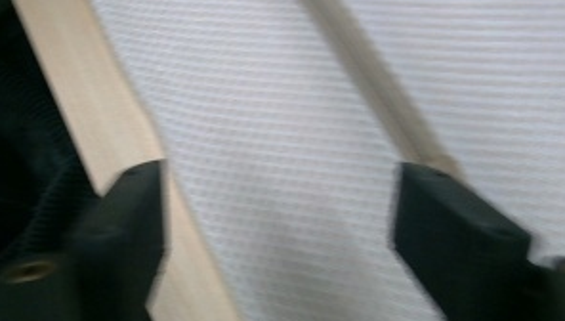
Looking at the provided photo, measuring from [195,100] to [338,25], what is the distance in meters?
0.061

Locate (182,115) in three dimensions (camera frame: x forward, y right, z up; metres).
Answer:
(0.159, -0.039, 0.017)

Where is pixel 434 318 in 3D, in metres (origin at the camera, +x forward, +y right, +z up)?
(0.134, 0.047, -0.049)

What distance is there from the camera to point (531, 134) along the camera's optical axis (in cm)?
14.1

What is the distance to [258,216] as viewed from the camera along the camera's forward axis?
0.147 m

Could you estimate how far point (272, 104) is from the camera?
15.5 centimetres

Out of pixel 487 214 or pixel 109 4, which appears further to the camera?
pixel 109 4

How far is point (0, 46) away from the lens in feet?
0.607

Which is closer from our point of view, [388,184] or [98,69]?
[388,184]

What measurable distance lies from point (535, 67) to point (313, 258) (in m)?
0.097

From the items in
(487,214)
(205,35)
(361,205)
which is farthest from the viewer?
(205,35)

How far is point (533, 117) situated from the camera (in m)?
0.142

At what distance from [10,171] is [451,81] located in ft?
0.634

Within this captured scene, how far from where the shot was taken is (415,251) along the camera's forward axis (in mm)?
90

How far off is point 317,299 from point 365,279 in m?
0.017

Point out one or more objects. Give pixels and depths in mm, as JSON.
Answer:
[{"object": "white fabric", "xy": [279, 232], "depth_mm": 145}]

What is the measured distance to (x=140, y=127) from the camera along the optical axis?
0.160 m

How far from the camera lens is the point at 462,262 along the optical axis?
0.247ft
